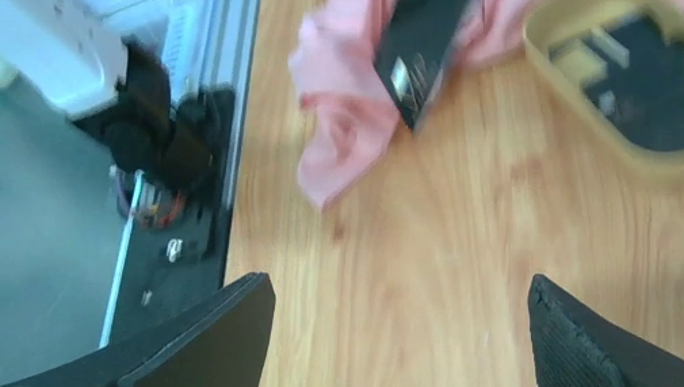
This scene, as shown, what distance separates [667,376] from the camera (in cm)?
7.7

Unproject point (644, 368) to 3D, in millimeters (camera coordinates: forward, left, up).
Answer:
(80, -45, -26)

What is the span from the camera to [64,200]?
703 mm

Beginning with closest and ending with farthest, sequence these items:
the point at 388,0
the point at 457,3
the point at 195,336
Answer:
1. the point at 195,336
2. the point at 457,3
3. the point at 388,0

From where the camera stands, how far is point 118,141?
0.518 metres

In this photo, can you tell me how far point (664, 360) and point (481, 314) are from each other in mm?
339

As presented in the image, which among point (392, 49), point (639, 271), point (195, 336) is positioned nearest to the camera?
point (195, 336)

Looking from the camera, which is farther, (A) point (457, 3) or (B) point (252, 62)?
(B) point (252, 62)

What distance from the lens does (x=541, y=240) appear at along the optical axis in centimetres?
41.7

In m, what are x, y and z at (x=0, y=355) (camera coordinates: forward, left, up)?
(0.630, 0.342, -0.165)

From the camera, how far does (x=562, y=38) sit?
47.2cm

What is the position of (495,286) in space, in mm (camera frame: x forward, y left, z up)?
(419, -113, -69)

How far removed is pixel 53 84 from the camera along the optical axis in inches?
18.48

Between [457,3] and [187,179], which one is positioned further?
[187,179]

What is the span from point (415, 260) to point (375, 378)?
95 millimetres

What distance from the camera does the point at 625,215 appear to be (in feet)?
1.298

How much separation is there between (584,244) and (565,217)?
2.6 cm

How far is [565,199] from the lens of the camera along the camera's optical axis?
42.2 centimetres

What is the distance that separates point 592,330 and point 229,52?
2.109ft

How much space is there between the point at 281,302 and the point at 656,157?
1.042 feet

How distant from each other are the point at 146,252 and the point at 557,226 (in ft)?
1.293

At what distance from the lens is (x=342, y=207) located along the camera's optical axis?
0.517 metres
